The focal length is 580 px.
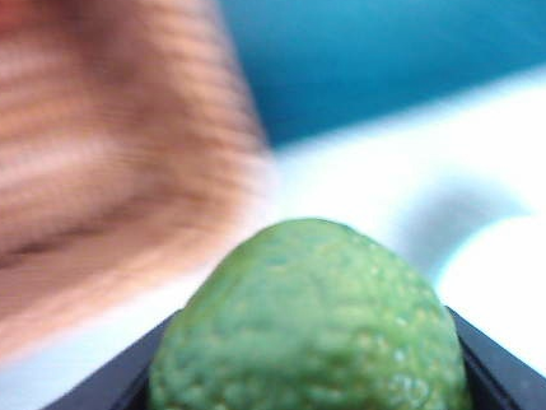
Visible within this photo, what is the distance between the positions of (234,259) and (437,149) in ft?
0.838

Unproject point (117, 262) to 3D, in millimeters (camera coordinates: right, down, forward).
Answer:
(-61, 23, 237)

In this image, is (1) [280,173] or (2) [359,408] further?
(1) [280,173]

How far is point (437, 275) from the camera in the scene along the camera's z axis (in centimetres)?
32.3

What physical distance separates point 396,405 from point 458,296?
26.6 centimetres

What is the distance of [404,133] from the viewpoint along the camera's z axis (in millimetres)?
324

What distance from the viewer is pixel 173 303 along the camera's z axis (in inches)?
11.28

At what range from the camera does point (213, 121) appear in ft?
0.770

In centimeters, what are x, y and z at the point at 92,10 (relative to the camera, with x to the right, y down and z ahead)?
(-8.5, -9.1, 27.7)

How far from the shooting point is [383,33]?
0.322m

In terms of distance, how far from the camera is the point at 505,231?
1.103 feet

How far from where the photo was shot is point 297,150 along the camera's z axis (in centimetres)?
30.7

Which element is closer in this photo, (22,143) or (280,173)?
(22,143)

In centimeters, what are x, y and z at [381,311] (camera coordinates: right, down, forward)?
(1.6, 1.5, 8.4)

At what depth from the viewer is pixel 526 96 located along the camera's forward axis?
34.6cm

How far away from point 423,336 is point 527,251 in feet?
0.935

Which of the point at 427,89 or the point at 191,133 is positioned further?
the point at 427,89

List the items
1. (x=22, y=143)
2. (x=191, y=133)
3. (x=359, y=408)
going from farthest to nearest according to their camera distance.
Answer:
1. (x=22, y=143)
2. (x=191, y=133)
3. (x=359, y=408)

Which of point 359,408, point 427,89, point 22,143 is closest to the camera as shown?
point 359,408

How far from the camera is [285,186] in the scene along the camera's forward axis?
12.02 inches

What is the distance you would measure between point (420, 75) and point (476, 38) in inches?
1.82

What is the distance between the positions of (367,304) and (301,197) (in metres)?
0.224

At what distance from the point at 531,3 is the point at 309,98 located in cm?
16.3
